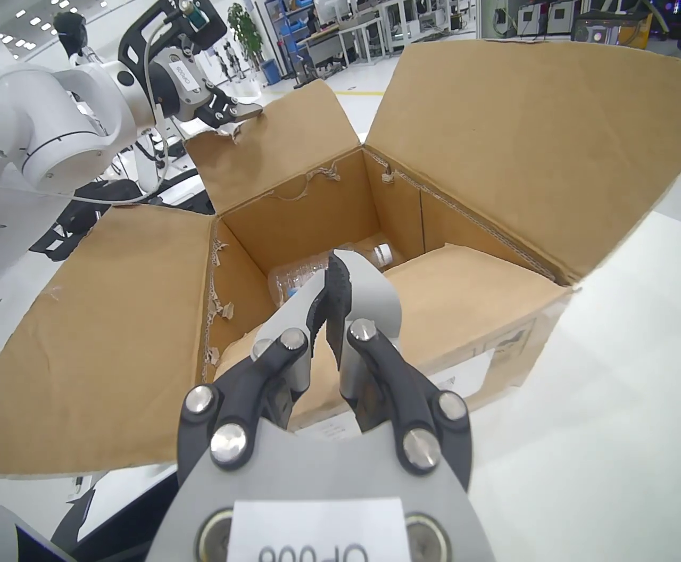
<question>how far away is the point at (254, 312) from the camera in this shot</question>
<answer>315 mm</answer>
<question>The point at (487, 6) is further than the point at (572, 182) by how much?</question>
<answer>2282 mm</answer>
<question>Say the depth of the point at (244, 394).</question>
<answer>68 mm</answer>
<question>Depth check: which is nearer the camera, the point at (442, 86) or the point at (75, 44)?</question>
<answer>the point at (442, 86)</answer>
